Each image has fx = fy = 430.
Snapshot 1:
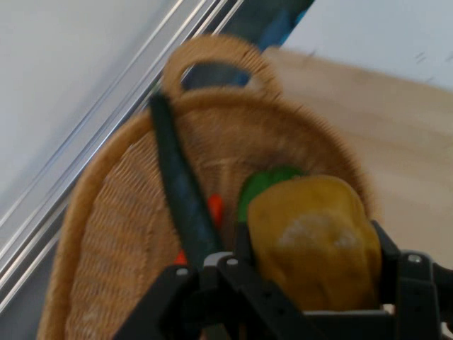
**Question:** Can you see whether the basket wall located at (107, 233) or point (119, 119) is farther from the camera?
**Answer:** Point (119, 119).

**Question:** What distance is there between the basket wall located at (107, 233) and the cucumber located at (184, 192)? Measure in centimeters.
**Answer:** About 9.0 cm.

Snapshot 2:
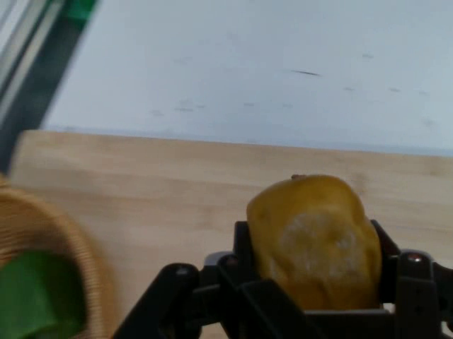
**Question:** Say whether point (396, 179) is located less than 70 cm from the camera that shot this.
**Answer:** Yes.

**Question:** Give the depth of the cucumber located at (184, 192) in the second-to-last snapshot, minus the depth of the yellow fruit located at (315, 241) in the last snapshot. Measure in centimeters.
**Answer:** 23.9 cm.

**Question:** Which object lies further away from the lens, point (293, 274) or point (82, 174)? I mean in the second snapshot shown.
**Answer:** Point (82, 174).

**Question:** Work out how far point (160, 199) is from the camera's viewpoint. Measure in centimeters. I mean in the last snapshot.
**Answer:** About 44.4 cm.

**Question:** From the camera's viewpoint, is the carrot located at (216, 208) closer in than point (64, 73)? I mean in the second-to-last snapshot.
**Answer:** Yes.

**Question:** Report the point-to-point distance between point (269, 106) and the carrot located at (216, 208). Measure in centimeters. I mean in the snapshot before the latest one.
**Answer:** About 10.6 cm.

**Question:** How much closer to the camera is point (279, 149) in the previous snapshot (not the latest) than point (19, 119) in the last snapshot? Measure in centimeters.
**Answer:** 13.4 cm.

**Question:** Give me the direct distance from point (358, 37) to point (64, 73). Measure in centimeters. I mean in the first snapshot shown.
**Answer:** About 32.8 cm.

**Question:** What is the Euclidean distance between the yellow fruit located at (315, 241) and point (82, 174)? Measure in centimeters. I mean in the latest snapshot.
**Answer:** About 38.0 cm.

